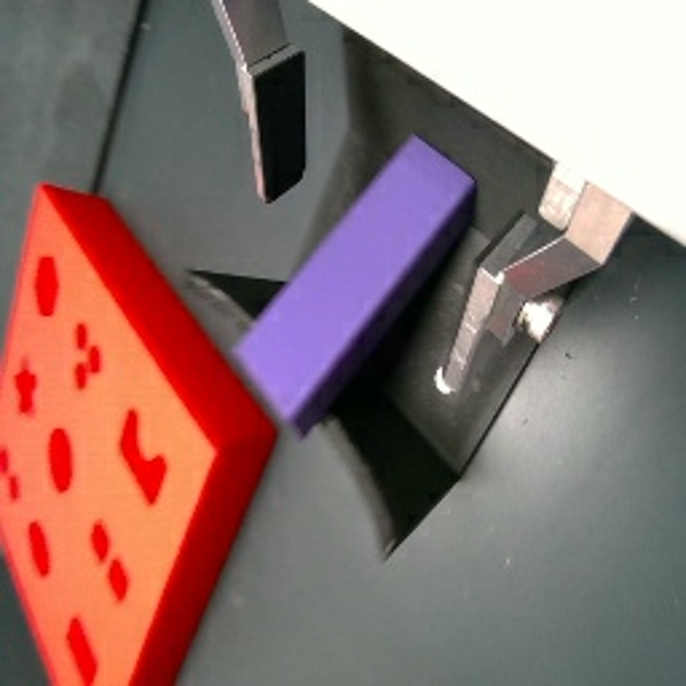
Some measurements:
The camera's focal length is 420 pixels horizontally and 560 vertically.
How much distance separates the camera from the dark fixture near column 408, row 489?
15.6 cm
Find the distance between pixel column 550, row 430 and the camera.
17.2 cm
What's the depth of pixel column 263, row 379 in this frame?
15.0 cm
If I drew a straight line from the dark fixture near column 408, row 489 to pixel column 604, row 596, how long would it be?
8.6 cm
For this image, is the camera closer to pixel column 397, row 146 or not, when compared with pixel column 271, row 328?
No
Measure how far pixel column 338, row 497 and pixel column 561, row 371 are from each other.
12.1 cm
